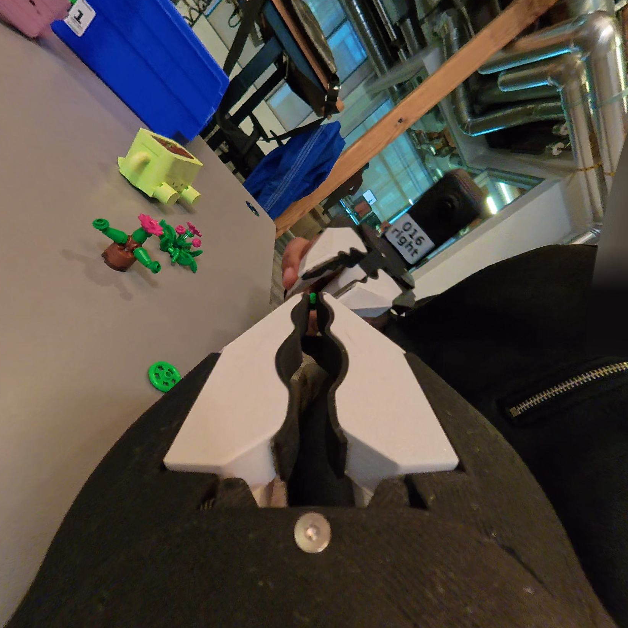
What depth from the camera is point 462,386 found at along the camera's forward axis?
274mm

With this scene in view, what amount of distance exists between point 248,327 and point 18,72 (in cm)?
25.3

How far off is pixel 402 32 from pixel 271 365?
241.16 inches

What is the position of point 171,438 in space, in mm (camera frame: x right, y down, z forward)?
(-32, 28, 69)

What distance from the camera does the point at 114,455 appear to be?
0.214 feet

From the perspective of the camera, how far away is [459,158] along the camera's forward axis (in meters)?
4.725

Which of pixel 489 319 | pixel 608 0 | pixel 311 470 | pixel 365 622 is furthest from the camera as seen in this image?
pixel 608 0

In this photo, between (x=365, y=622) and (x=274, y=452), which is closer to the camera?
(x=365, y=622)

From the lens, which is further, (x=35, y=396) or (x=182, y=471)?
(x=35, y=396)

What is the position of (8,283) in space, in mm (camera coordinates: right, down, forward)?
(-133, -13, 136)

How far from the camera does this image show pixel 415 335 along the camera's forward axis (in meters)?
0.345

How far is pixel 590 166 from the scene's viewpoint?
235.4cm

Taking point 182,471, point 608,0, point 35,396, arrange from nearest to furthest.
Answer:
point 182,471, point 35,396, point 608,0

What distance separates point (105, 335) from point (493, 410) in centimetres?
26.7

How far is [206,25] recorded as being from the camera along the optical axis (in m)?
4.731

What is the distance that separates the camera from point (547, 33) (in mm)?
2066

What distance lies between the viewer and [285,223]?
2.875 meters

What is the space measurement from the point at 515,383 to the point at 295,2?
5.481 feet

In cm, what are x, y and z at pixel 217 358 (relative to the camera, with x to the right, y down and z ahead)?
(-2.9, 1.4, 9.3)

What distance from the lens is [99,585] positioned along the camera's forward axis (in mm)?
43

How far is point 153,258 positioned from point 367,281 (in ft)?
0.527

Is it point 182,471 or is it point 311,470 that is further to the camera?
point 311,470

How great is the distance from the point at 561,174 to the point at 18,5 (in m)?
3.530
